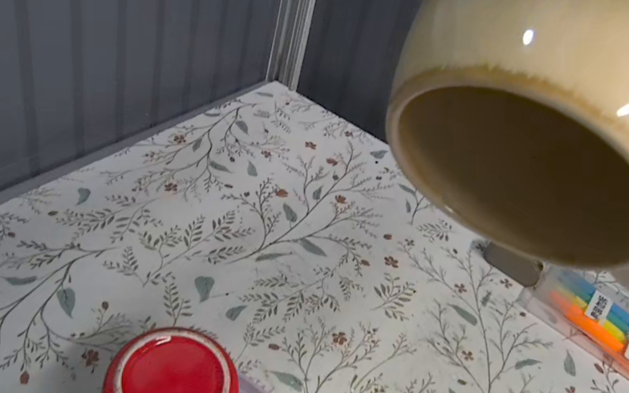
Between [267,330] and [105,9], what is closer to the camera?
[267,330]

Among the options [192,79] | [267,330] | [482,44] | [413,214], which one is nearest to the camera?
[482,44]

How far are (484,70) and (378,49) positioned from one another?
2.227ft

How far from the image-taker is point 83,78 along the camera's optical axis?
1.912ft

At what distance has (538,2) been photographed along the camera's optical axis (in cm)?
13.7

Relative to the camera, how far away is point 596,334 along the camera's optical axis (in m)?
0.56

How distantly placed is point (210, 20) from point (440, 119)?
0.59 meters

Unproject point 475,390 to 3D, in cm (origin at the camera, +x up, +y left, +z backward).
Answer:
(-16.5, -14.5, -48.8)

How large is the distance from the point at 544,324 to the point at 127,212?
450 mm

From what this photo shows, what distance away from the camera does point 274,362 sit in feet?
1.50

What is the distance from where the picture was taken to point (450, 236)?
654mm

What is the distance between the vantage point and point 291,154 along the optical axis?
705mm

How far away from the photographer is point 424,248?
0.62 meters

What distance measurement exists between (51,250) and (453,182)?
417mm

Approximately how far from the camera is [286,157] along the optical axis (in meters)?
0.70

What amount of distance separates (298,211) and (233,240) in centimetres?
9.4

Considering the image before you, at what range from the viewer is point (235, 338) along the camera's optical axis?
467mm

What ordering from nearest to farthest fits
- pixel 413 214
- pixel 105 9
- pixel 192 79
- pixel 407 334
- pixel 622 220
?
pixel 622 220
pixel 407 334
pixel 105 9
pixel 413 214
pixel 192 79

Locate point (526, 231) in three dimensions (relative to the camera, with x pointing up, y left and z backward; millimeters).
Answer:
(-12, -72, -185)

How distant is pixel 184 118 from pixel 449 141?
56.8 cm

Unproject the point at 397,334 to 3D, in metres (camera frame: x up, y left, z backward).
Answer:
(-0.125, -0.079, -0.518)

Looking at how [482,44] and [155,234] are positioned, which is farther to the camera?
[155,234]

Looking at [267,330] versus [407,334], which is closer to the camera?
[267,330]
